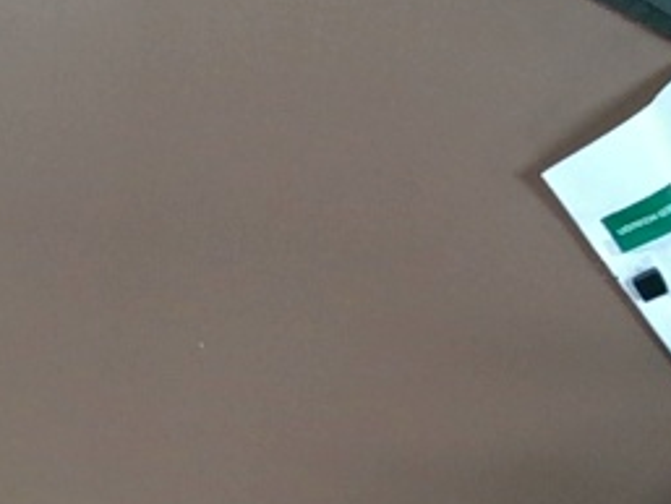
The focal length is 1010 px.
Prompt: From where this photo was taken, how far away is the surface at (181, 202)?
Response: Approximately 553mm.

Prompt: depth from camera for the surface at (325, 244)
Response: Approximately 562mm.

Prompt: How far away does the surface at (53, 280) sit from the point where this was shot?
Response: Somewhere near 556mm.

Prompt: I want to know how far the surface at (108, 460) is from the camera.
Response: 577mm or so.

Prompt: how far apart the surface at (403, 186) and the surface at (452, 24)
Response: ~88mm

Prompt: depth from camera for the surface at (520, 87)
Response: About 554mm from the camera.

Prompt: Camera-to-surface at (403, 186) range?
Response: Looks like 559mm.

